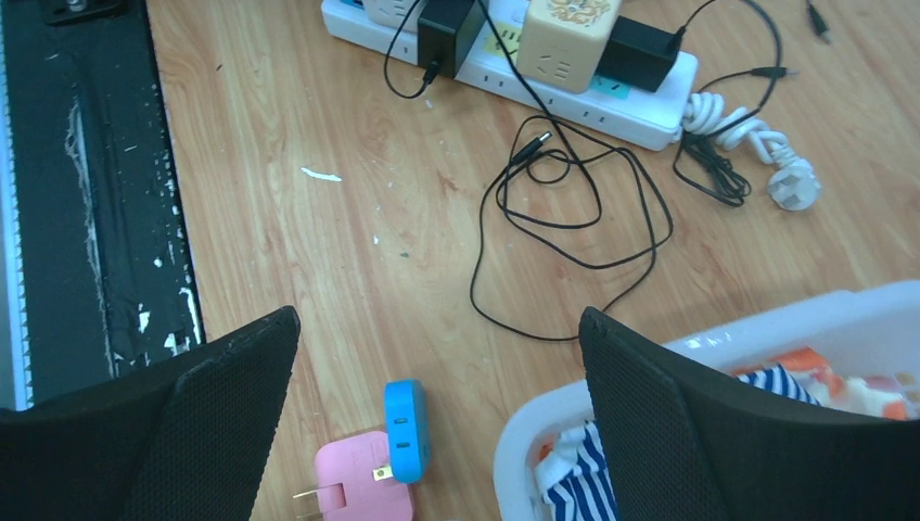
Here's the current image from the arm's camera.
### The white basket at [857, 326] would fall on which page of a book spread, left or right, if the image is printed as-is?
Right

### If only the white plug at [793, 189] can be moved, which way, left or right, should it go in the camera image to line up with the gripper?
Left

